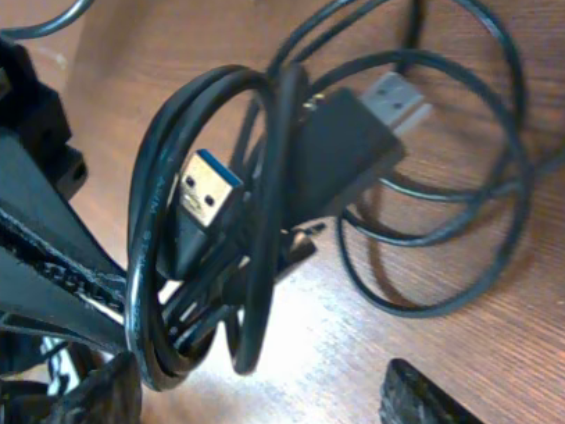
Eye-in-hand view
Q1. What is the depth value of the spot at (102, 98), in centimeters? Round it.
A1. 66 cm

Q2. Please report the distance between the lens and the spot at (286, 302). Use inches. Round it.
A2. 11 in

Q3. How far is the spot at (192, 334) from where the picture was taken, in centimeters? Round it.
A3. 11 cm

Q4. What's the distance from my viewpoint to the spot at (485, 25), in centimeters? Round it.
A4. 23 cm

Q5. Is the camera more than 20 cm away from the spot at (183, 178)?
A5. no

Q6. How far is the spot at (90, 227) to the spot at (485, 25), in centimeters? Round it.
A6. 52 cm

